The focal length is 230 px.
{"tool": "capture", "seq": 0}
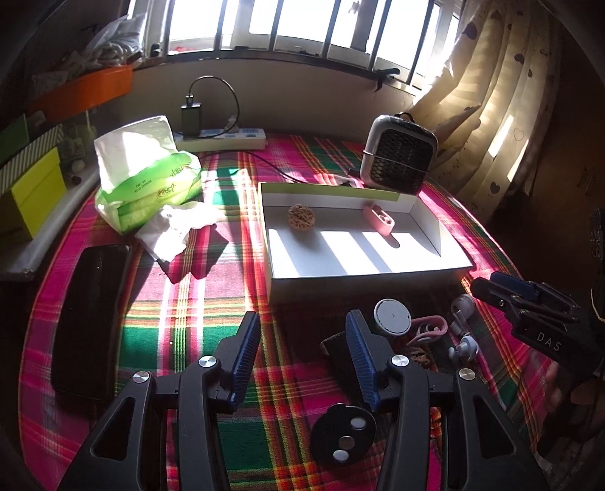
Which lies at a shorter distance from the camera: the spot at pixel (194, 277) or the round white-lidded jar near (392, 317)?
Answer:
The round white-lidded jar near (392, 317)
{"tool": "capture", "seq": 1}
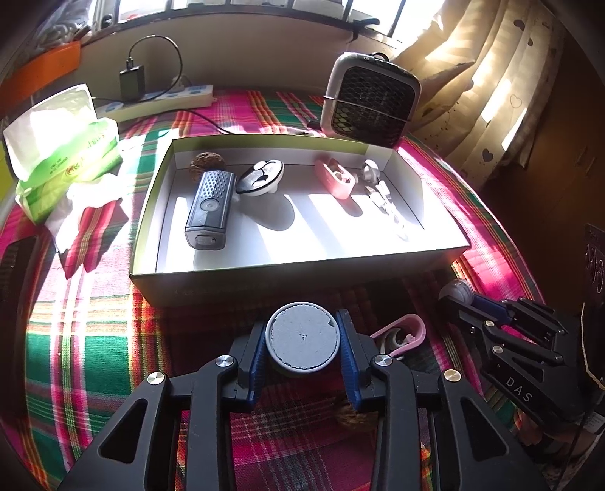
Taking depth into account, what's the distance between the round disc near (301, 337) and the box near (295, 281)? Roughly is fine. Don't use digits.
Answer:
Four centimetres
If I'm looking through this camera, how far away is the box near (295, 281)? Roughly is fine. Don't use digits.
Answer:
Thirteen centimetres
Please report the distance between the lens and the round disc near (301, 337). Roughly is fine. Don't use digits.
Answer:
Ten centimetres
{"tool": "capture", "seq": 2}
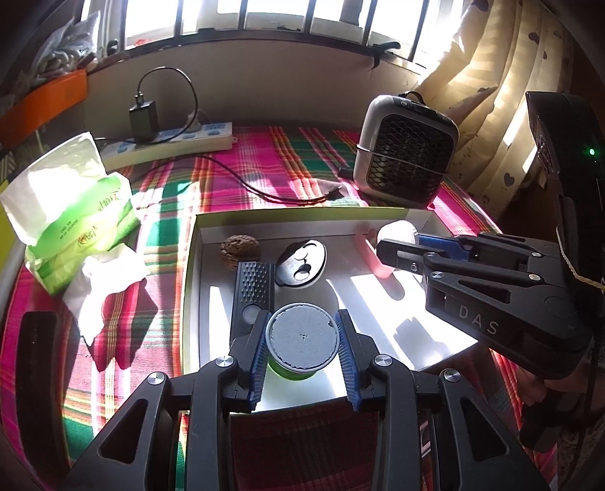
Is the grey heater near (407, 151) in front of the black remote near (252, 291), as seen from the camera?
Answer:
No
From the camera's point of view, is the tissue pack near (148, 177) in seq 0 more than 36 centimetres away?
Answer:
No
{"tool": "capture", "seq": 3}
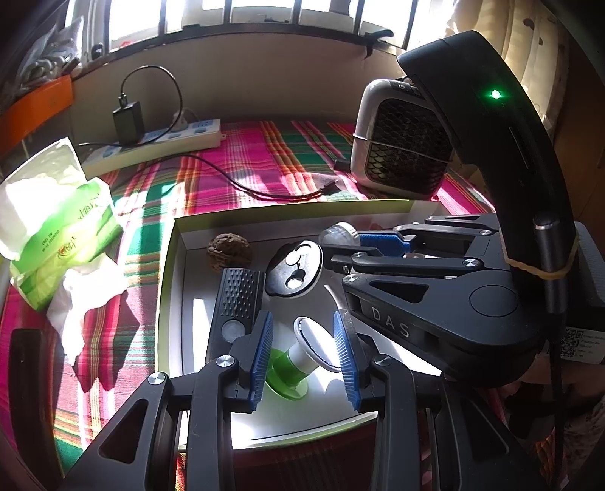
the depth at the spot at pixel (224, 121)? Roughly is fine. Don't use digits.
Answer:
Thirty-nine centimetres
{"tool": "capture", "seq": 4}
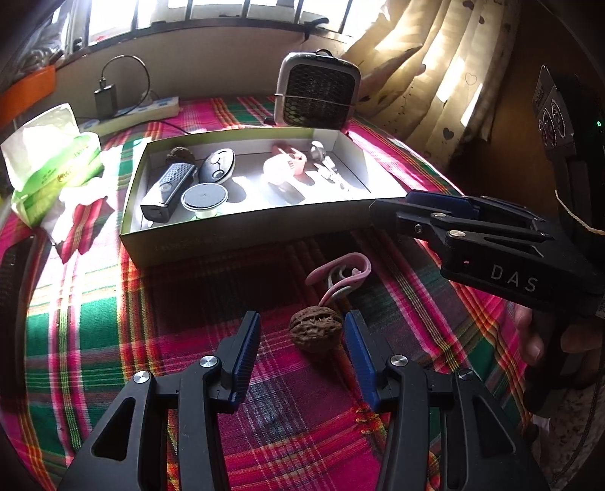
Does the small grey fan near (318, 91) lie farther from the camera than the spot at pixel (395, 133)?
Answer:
No
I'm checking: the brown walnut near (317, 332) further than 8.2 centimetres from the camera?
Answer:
Yes
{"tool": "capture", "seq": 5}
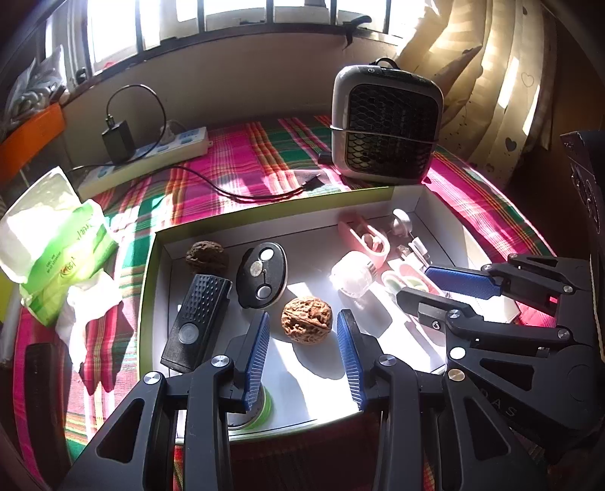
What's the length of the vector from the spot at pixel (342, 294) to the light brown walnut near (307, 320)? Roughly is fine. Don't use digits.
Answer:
Five centimetres
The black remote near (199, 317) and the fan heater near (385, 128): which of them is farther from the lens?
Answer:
The fan heater
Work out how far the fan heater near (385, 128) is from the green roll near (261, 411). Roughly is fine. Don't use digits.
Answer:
Twenty-five centimetres
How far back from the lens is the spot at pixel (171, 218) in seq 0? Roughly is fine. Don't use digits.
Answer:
Twenty-two centimetres
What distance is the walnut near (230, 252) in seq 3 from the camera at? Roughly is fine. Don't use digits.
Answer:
Fifteen centimetres
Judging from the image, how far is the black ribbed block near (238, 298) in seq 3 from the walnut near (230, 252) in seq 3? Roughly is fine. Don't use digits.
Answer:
Three centimetres
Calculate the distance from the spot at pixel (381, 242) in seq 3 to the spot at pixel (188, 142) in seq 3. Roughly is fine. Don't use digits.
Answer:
Thirty centimetres
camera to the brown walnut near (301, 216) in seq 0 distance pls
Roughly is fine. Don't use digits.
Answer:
Twenty-five centimetres
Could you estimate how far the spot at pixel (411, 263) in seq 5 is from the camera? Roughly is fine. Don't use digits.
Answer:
Sixteen centimetres
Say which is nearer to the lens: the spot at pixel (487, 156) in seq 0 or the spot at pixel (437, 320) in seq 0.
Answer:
The spot at pixel (437, 320) in seq 0
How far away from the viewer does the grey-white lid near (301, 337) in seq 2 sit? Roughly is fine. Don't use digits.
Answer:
Ten centimetres
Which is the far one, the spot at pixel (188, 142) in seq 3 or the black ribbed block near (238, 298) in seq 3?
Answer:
The spot at pixel (188, 142) in seq 3
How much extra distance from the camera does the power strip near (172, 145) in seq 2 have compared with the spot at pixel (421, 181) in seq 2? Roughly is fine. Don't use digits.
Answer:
Four centimetres
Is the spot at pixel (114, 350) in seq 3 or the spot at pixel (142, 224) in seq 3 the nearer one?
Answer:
The spot at pixel (114, 350) in seq 3
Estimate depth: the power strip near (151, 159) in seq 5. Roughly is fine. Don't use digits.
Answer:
Twenty-eight centimetres
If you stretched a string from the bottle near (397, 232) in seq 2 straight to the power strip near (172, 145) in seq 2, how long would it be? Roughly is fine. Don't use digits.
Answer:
Thirty-four centimetres
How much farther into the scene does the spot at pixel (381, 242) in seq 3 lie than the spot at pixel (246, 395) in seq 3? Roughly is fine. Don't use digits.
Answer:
Nine centimetres
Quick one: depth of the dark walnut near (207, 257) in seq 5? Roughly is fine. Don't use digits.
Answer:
Fifteen centimetres
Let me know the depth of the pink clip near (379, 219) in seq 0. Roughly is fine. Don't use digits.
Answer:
Twenty-nine centimetres
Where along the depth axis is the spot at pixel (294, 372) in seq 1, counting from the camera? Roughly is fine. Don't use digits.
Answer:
Nine centimetres
